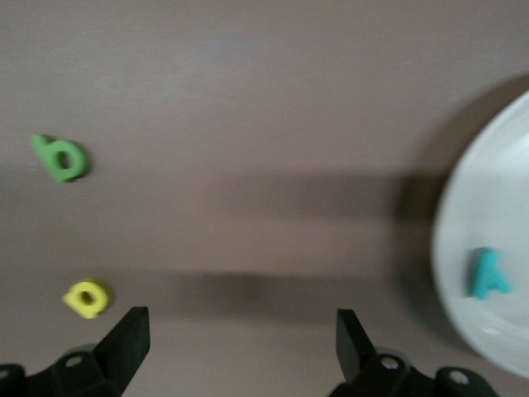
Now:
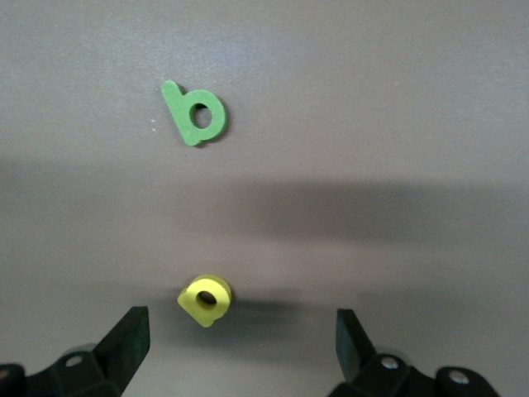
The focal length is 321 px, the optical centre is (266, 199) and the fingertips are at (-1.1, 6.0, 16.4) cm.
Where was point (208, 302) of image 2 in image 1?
[89, 299]
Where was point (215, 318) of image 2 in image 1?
[97, 311]
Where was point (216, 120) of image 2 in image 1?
[77, 163]
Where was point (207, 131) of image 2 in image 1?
[71, 171]
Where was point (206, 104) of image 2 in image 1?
[68, 151]
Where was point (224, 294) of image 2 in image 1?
[99, 292]
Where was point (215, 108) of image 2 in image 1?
[75, 154]
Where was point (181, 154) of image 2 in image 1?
[52, 188]
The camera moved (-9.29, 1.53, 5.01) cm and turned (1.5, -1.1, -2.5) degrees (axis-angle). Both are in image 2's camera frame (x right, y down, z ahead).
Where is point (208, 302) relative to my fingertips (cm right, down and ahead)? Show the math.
In image 1: (89, 299)
Lens distortion: small
Corrected for the turn = (89, 299) rotated by (-1.5, 1.1, 2.5) degrees = (91, 299)
Disparity in x = 91 - 208 = -117 px
Pixels from centre = 91 - 266 = -175 px
Depth = (focal length * move right - pixels from centre * move ahead) / disparity = (321 * (-9.29) - (-175) * 5.01) / (-117) = (-2982.09 - (-876.75)) / (-117) = -2105.34 / (-117) = 18.0 cm
Right of the camera = (x - centre x) * depth / focal length = (208 - 266) * 18.0 / 321 = -3.3 cm
Down from the camera = (y - centre y) * depth / focal length = (302 - 199) * 18.0 / 321 = 5.8 cm
From the fingertips = (right, down, depth) - fingertips = (-3.3, 5.8, 18.0) - (-1.1, 6.0, 16.4) = (-2.2, -0.2, 1.6) cm
Between the fingers? no
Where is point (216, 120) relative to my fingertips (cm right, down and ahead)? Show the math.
In image 1: (77, 163)
Lens distortion: small
Corrected for the turn = (77, 163) rotated by (-1.5, 1.1, 2.5) degrees = (87, 164)
Disparity in x = 87 - 216 = -129 px
Pixels from centre = 87 - 266 = -179 px
Depth = (focal length * move right - pixels from centre * move ahead) / disparity = (321 * (-9.29) - (-179) * 5.01) / (-129) = (-2982.09 - (-896.79)) / (-129) = -2085.3 / (-129) = 16.2 cm
Right of the camera = (x - centre x) * depth / focal length = (216 - 266) * 16.2 / 321 = -2.5 cm
Down from the camera = (y - centre y) * depth / focal length = (120 - 199) * 16.2 / 321 = -4.0 cm
From the fingertips = (right, down, depth) - fingertips = (-2.5, -4.0, 16.2) - (-1.1, 6.0, 16.4) = (-1.4, -10.0, -0.2) cm
Between the fingers? no
